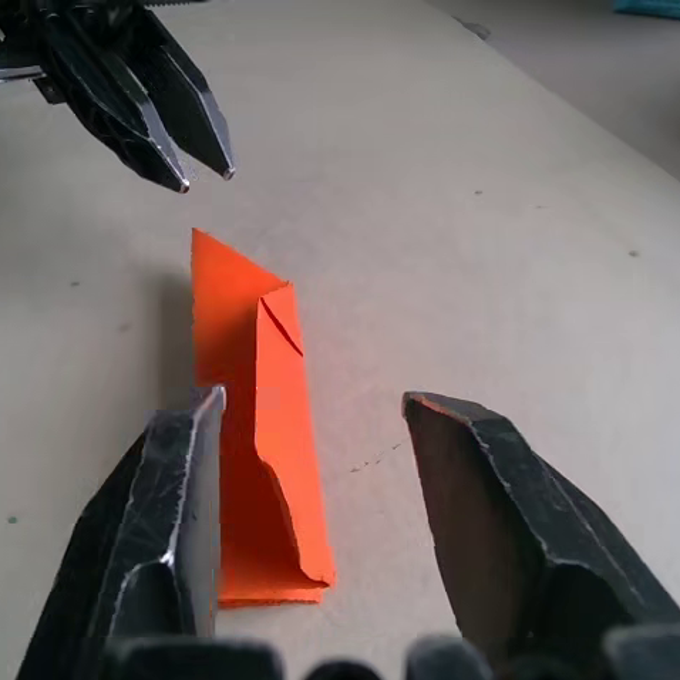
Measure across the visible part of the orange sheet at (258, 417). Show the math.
Physical size ≈ 12.4 cm
Edges: (242, 256), (278, 602)
Size in pixels = sqrt((278 - 242)^2 + (602 - 256)^2) = 348 px
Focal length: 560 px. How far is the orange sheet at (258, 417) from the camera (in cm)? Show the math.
Distance from the camera = focal length * physical size / size in pixels = 560 * 12.4 / 348 = 20.0 cm
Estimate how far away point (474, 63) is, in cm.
36.2
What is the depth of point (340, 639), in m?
0.155
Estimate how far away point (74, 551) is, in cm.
6.1
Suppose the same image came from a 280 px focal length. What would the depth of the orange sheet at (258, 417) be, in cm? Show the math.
Distance from the camera = focal length * physical size / size in pixels = 280 * 12.4 / 348 = 10.0 cm
